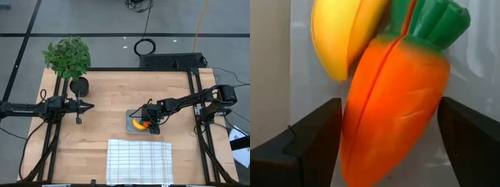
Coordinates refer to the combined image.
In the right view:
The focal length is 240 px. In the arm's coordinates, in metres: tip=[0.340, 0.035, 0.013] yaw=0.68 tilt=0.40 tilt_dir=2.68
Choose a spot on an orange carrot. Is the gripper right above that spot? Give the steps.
Orange carrot: pixel (392, 102)
Where the gripper would land: (389, 107)
Offset right in the picture ~ 0.003 m
Offset up in the picture ~ 0.005 m
Picture right, in the arm's axes = (cos(yaw), sin(yaw)) = (cos(0.68), sin(0.68)) = (0.778, 0.629)
Picture up, in the arm's axes = (-sin(yaw), cos(yaw)) = (-0.629, 0.778)
Move = offset right * picture right + offset up * picture up = 0.003 * (0.778, 0.629) + 0.005 * (-0.629, 0.778) = (-0.001, 0.006) m
Target = tip + move = (0.340, 0.035) + (-0.001, 0.006) = (0.339, 0.041) m
Length of the move = sqrt((-0.001)**2 + 0.006**2) = 0.006 m
Lined up (within 0.02 m)? 0.006 < 0.02, so yes
